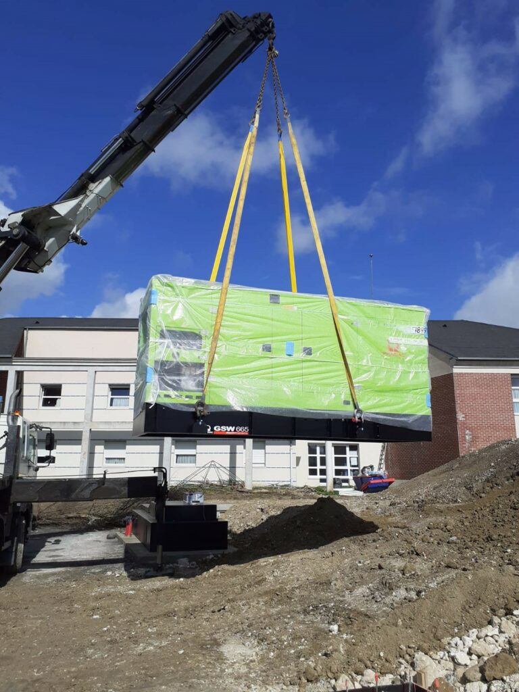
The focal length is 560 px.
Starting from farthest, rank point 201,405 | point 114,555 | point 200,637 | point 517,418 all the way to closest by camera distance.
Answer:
point 517,418 > point 114,555 > point 201,405 > point 200,637

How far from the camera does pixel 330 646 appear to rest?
5.54 m

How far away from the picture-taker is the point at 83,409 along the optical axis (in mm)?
26219

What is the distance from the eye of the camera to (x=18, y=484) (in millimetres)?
9312

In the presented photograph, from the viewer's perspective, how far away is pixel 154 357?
7461mm

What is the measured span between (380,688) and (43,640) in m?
4.10

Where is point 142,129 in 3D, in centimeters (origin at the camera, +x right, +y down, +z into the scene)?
(-211, -389, 1009)

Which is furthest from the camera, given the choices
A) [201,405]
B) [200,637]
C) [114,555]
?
[114,555]

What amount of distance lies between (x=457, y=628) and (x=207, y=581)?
4.59 meters

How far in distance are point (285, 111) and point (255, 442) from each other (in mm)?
19471

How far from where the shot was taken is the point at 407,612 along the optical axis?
19.4 ft

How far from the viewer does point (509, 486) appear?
1048cm

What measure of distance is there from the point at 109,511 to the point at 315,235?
14.1 m

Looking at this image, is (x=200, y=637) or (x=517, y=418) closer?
(x=200, y=637)

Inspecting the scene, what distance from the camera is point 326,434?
8.11 m

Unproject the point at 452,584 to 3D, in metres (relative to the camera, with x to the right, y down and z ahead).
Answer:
(2.14, 2.65, 6.24)

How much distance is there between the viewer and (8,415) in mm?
10367

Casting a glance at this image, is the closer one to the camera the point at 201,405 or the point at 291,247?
the point at 201,405

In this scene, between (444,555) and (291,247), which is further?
(291,247)

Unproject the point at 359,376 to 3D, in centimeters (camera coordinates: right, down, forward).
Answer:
(148, 46, 834)

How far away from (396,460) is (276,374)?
2108 centimetres

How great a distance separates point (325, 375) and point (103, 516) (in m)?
12.9

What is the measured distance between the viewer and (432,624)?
5.64 meters
